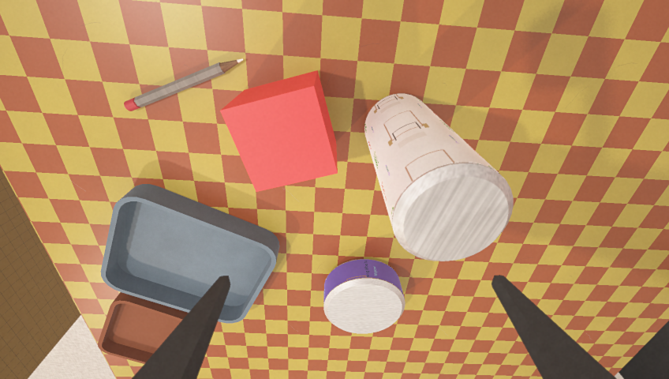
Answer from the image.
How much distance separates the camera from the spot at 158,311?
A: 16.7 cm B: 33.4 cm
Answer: B
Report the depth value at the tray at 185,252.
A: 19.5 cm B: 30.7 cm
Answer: B
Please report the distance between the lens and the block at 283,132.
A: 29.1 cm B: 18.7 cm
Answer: B
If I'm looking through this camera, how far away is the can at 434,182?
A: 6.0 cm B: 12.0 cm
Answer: B
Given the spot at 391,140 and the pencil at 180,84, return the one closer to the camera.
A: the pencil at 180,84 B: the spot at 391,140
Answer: B
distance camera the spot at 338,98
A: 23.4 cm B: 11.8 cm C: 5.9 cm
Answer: A
